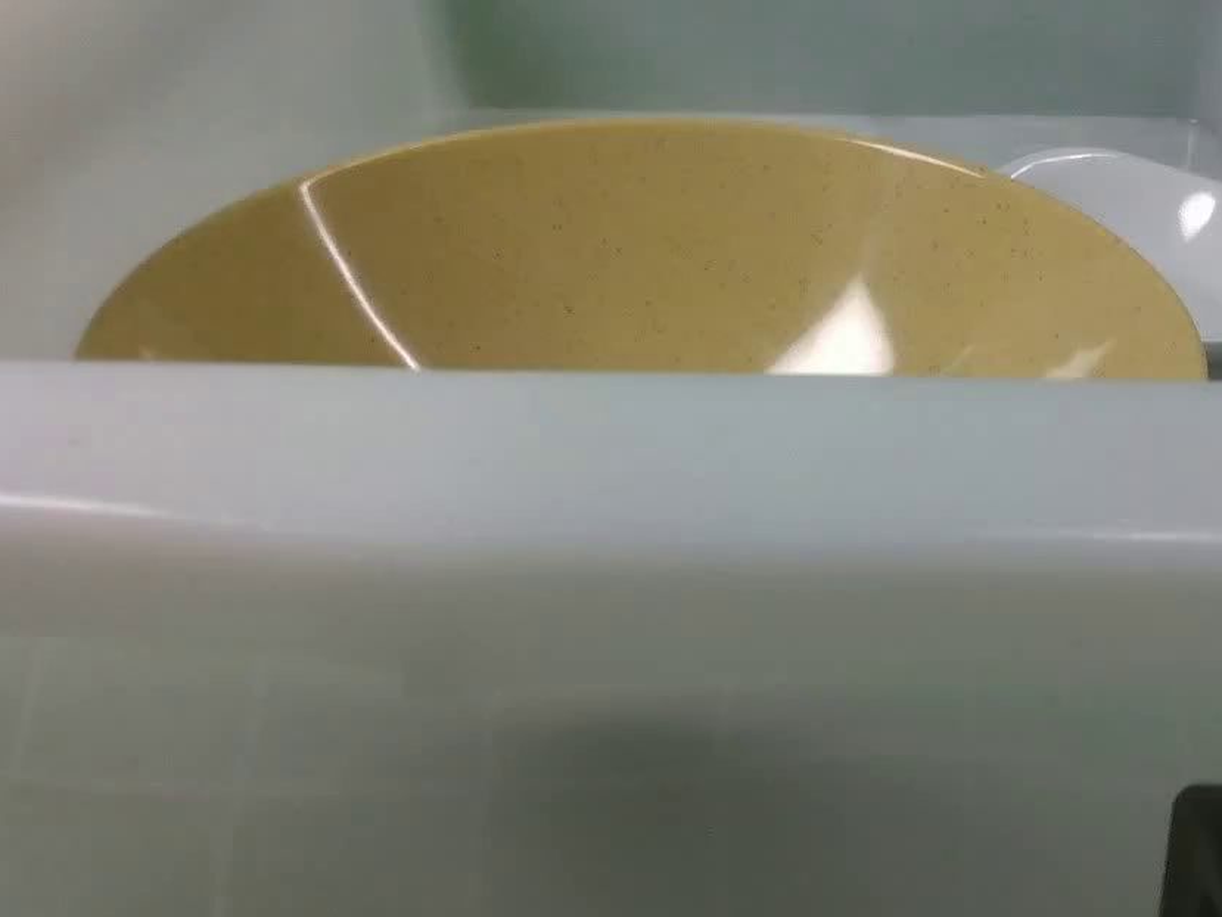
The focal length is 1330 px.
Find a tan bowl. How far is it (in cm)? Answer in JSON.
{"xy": [575, 245], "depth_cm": 34.4}
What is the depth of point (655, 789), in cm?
16.5
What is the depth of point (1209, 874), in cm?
10.3
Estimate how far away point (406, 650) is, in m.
0.141
